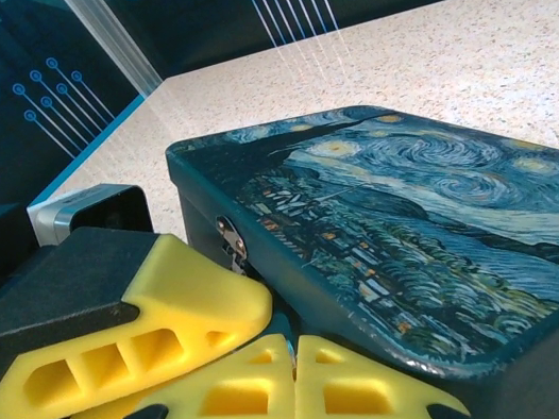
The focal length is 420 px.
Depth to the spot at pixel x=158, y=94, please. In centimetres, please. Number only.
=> 73.9
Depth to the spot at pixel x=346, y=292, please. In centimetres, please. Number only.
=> 9.5
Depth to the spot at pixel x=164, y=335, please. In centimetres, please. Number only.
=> 10.5
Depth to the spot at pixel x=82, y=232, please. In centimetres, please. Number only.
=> 12.9
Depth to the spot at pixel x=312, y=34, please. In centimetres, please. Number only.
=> 59.1
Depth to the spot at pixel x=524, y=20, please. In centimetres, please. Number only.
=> 35.2
